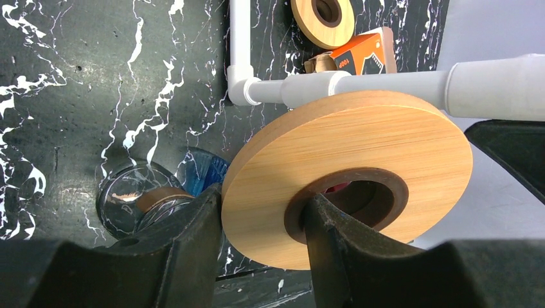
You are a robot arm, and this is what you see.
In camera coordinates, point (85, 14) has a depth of 26.1 cm.
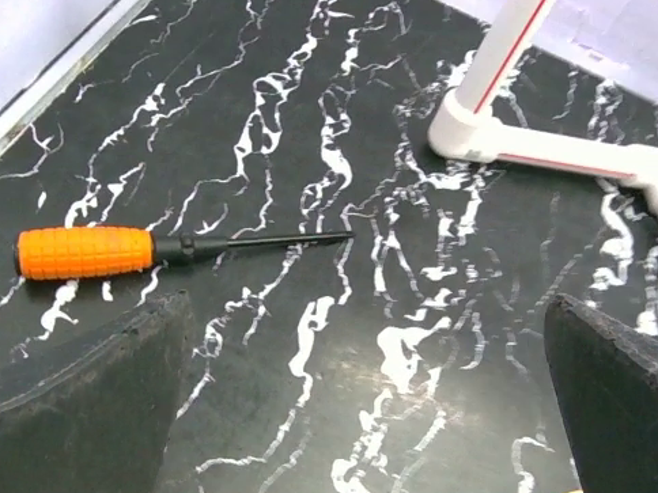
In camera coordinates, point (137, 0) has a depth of 44.8 cm.
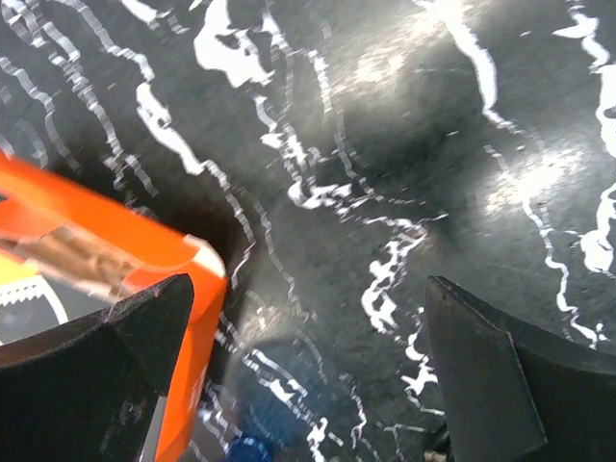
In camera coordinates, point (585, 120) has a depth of 16.7 cm.
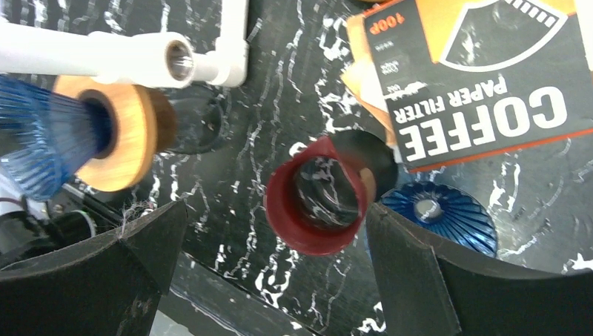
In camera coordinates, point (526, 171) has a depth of 28.2 cm.
